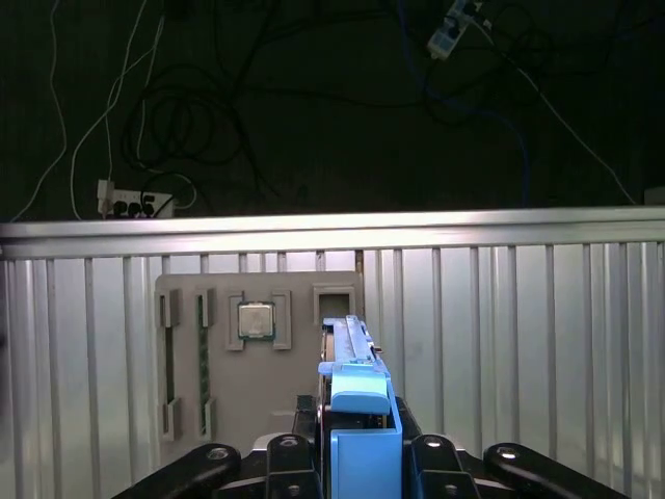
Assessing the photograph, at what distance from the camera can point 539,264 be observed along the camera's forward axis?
1.394 feet

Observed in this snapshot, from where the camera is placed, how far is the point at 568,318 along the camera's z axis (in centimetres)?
42.6

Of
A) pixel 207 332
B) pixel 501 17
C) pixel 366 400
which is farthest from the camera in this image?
pixel 501 17

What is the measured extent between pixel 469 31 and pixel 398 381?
1.18 meters

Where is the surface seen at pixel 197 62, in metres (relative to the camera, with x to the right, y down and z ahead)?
(-0.407, -0.581, 1.236)

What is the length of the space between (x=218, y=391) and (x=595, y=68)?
1.43 meters

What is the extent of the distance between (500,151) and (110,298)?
116.5 cm

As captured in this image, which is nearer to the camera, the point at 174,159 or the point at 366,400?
the point at 366,400

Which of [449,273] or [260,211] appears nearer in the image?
[449,273]

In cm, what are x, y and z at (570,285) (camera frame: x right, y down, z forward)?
(24.9, 3.2, 42.5)

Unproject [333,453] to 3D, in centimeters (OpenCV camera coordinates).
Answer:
(0.0, 5.8, 11.9)

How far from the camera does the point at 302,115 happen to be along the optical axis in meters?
1.24

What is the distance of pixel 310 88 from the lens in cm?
123.3

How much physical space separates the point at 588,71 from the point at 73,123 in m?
1.58

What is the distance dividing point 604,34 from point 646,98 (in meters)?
0.23

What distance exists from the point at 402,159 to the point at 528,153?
1.271 ft

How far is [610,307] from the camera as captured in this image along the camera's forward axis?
1.398 ft

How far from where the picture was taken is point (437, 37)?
48.23 inches

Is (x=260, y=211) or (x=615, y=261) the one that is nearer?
(x=615, y=261)

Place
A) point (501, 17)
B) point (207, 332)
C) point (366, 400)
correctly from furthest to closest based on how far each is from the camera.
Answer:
point (501, 17)
point (207, 332)
point (366, 400)

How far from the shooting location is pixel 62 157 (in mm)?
1244

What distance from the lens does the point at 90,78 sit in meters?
1.24

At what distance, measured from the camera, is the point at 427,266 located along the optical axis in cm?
42.4
